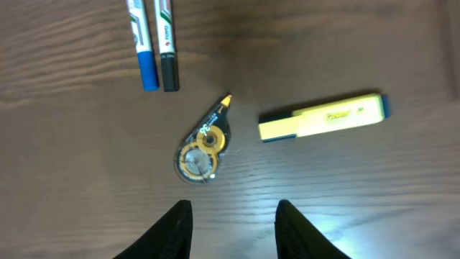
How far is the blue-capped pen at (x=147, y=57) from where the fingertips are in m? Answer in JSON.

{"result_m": 0.196}

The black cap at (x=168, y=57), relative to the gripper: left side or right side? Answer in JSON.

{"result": "left"}

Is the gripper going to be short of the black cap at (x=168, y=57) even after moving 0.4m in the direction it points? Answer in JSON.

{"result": false}

